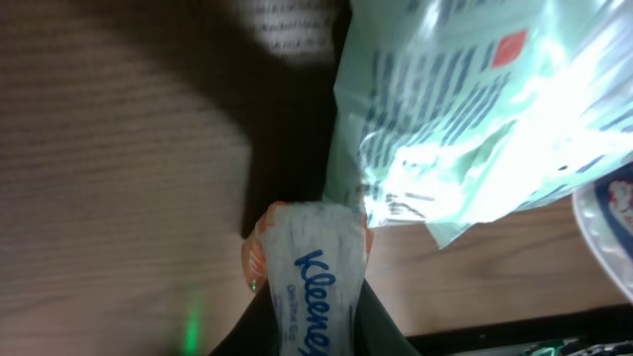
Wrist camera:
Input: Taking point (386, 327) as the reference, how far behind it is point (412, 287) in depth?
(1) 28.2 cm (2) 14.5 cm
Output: (2)
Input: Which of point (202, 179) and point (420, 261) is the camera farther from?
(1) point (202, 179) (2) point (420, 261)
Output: (2)
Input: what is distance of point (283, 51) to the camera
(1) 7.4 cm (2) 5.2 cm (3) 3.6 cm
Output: (1)
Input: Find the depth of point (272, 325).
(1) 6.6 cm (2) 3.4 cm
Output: (1)
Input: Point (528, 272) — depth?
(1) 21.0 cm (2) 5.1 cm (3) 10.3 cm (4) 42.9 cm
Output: (1)
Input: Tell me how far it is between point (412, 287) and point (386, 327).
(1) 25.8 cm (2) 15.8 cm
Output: (2)
